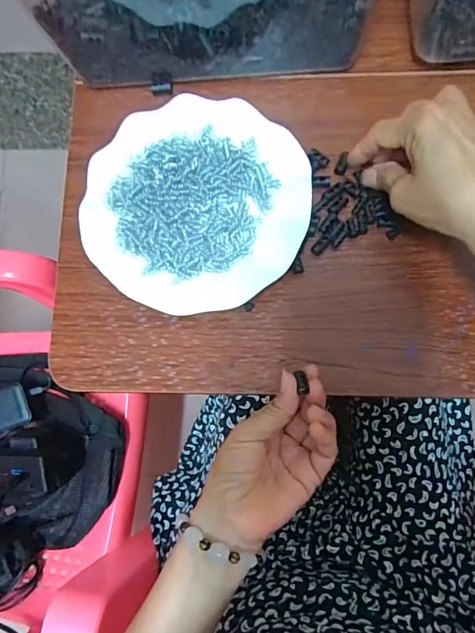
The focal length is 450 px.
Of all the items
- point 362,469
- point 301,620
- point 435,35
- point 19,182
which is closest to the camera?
point 301,620

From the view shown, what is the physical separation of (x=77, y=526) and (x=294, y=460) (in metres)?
0.352

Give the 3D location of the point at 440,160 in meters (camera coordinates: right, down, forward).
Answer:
(0.135, -0.101, 0.307)

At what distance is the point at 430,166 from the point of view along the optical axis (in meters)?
0.313

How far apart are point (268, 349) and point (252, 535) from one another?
149mm

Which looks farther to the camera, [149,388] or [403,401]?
[403,401]

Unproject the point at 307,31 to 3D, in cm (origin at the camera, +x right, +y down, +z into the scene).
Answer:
(5.9, -23.0, 40.2)

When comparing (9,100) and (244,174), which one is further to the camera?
(9,100)

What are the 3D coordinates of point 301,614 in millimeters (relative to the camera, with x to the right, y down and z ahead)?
(54, 252, 353)

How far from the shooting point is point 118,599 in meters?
0.378

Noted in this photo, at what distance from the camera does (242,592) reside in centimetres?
39.3

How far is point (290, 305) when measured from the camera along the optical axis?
0.387 meters

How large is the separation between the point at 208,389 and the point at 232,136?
217mm

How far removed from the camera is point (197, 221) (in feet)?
1.313

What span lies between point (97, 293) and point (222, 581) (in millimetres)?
254

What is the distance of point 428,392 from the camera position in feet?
1.155

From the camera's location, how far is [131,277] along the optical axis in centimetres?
38.2

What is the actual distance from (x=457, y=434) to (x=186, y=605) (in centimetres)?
34.4

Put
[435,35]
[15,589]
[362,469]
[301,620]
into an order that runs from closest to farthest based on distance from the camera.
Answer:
[301,620] < [435,35] < [362,469] < [15,589]

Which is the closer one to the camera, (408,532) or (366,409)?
(408,532)

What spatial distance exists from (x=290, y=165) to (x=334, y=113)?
0.087 meters

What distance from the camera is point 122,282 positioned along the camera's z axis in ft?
1.242

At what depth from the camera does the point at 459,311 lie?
0.374m
